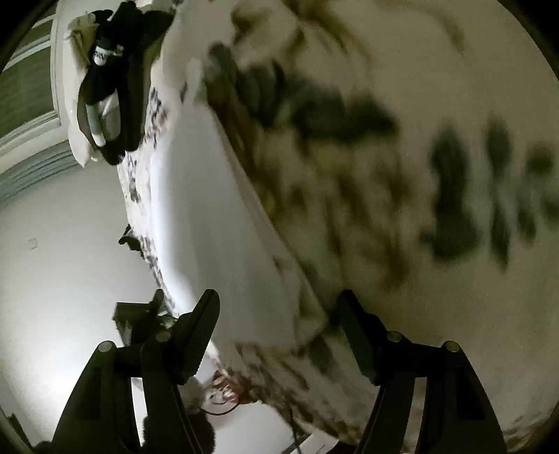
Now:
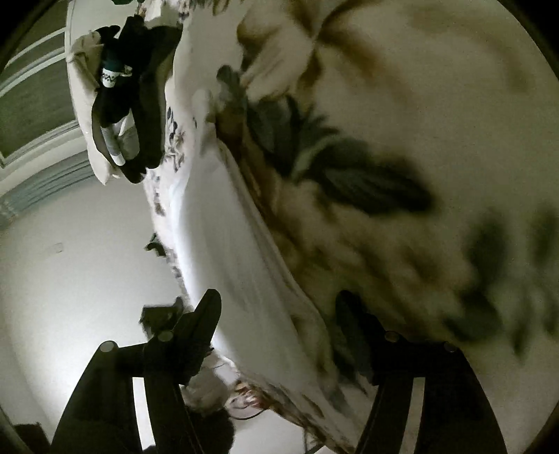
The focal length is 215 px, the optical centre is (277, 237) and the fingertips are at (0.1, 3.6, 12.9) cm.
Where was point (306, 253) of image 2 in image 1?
[284, 196]
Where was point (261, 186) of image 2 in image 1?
[245, 141]
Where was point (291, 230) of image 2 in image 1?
[271, 176]
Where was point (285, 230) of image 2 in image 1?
[265, 177]
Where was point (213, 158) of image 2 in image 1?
[203, 113]
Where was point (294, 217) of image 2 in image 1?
[274, 164]
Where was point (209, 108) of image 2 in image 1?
[203, 73]
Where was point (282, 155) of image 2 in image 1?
[265, 111]
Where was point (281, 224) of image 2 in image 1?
[262, 173]
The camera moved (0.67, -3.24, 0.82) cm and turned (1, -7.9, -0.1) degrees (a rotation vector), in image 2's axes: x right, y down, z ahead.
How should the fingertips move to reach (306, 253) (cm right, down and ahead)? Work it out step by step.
Same point in image 1: (284, 196)
Lens distortion: small
Corrected for the turn = (284, 196) rotated by (-1, 7.9, 0.1) degrees = (314, 199)
Disparity in y = 199 - 253 = -54 px
Pixels from centre = 199 - 237 = -38 px
Depth = (focal length * move down - pixels from centre * move ahead) / disparity = (215 * (-3.24) - (-38) * 0.82) / (-54) = (-696.6 - (-31.16)) / (-54) = -665.44 / (-54) = 12.3 cm
Right of the camera = (x - centre x) * depth / focal length = (306 - 277) * 12.3 / 215 = 1.7 cm
Down from the camera = (y - centre y) * depth / focal length = (253 - 237) * 12.3 / 215 = 0.9 cm
From the fingertips = (right, down, depth) - fingertips = (1.7, 0.9, 12.3) - (0.1, 3.6, 12.9) = (1.6, -2.7, -0.6) cm
Between the fingers? no
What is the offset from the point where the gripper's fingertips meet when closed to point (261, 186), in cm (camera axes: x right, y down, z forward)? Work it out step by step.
Same point in image 1: (245, 141)
Lens distortion: too large to triangulate
Estimated depth: about 13.9 cm
Right of the camera = (x - centre x) * depth / focal length = (261 - 277) * 13.9 / 215 = -1.0 cm
Down from the camera = (y - centre y) * depth / focal length = (186 - 237) * 13.9 / 215 = -3.3 cm
From the fingertips = (right, down, depth) - fingertips = (-1.0, -3.3, 13.9) - (0.1, 3.6, 12.9) = (-1.1, -6.9, 1.0) cm
Between the fingers? no
